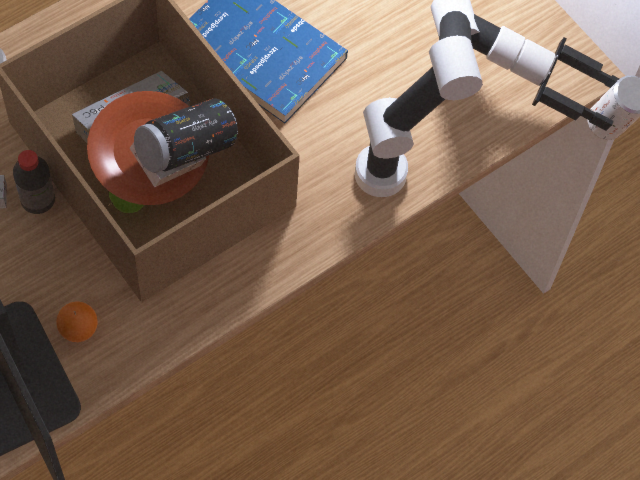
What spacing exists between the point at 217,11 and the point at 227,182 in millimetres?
323

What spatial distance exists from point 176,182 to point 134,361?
0.960ft

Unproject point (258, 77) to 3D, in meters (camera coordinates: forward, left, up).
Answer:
(2.603, 0.103, 0.273)

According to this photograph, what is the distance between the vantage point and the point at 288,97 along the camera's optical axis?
2588mm

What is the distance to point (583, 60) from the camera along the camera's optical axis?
2514mm

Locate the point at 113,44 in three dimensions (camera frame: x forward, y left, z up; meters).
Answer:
(2.572, 0.343, 0.325)

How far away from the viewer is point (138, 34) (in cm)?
259.6

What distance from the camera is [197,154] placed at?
2.376 meters

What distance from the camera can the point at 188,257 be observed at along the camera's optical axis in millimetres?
2415

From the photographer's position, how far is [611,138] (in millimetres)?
2554

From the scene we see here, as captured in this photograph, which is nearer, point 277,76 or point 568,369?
point 277,76

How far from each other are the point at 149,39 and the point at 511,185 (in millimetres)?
984

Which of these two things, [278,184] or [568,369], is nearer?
[278,184]

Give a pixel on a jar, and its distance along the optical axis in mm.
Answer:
(185, 135), 2349 mm

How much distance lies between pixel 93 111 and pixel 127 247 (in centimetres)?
32.0

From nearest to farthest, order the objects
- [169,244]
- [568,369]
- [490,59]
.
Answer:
1. [169,244]
2. [490,59]
3. [568,369]

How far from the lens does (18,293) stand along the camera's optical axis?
95.90 inches

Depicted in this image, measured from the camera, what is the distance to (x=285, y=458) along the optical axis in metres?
3.247

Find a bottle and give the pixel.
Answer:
(33, 183)
